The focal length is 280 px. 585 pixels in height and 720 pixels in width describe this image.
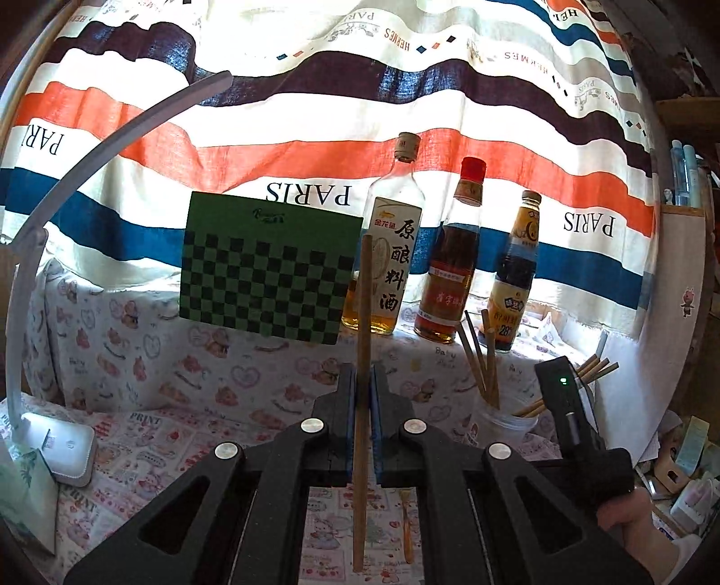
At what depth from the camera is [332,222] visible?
0.246m

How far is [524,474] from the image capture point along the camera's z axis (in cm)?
5.3

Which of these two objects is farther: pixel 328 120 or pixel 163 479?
pixel 328 120

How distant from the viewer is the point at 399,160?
30.8 centimetres

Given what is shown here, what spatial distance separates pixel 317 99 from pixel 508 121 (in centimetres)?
27.9

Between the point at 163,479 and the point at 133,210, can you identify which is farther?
the point at 133,210

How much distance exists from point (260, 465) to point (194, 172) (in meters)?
0.333

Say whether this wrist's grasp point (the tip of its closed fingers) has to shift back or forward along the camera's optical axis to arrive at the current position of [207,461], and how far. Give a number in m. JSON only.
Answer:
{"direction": "back", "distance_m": 0.072}

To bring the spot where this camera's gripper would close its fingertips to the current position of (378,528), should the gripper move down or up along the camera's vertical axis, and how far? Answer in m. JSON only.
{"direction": "down", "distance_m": 0.185}

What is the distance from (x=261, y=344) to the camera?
0.949ft

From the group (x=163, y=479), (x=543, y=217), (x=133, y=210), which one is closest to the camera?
(x=163, y=479)

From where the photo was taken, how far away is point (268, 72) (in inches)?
10.12

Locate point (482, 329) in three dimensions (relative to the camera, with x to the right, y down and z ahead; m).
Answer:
(0.189, 0.044, 0.391)

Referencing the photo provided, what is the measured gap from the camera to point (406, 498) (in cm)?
24.5

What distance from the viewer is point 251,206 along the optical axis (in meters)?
0.230

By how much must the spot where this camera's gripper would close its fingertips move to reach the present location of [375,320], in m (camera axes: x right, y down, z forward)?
(0.021, -0.011, 0.207)

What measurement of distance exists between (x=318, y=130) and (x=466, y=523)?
0.374 metres

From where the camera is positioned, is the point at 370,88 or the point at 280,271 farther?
the point at 370,88

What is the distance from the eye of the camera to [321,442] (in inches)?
2.94

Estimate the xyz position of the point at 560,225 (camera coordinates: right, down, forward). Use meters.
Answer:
(0.357, -0.132, 0.380)

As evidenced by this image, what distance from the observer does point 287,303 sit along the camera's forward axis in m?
0.261

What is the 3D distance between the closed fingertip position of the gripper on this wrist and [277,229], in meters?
0.165

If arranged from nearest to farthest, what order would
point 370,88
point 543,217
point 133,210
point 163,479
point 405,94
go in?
point 163,479
point 133,210
point 370,88
point 405,94
point 543,217

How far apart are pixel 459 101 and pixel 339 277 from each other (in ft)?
1.011

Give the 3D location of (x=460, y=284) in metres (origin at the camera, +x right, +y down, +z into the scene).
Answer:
(0.130, -0.020, 0.338)

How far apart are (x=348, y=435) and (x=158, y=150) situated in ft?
1.163

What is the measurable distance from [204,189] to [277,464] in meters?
0.331
